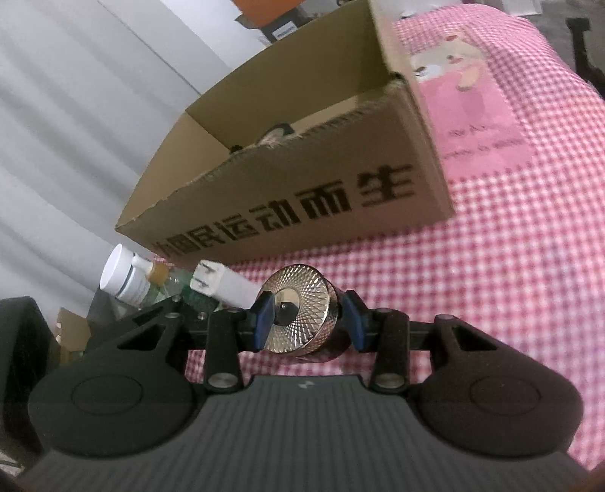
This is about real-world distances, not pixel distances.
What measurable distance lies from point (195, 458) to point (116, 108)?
1.46 meters

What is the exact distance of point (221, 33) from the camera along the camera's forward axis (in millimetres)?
1268

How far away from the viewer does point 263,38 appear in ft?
5.06

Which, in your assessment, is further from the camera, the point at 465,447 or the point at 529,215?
the point at 529,215

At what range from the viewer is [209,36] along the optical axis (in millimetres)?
1193

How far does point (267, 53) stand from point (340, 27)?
0.09 meters

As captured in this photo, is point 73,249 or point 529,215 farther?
point 73,249

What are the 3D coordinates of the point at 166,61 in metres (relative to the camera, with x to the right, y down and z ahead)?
(-0.811, -0.968, 1.255)

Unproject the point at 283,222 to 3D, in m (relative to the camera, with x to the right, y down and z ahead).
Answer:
(-0.018, -0.006, 0.206)

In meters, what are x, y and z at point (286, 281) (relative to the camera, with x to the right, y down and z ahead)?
(-0.012, 0.028, 0.160)

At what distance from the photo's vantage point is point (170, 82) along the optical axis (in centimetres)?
128.0

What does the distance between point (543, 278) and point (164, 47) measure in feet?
5.74

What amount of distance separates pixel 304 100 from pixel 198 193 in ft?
0.75

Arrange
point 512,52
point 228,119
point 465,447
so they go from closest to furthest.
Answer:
point 465,447 < point 512,52 < point 228,119

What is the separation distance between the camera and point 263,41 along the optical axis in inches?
60.89

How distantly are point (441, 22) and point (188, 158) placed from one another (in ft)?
1.43

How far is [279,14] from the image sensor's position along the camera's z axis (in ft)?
2.88

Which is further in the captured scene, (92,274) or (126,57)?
(126,57)

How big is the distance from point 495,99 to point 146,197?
1.261ft

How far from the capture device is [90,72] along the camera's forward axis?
0.89 m

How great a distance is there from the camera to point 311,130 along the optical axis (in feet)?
0.43

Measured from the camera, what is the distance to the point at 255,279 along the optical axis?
0.845ft

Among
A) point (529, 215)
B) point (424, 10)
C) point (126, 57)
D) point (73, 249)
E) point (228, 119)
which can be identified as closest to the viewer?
point (529, 215)
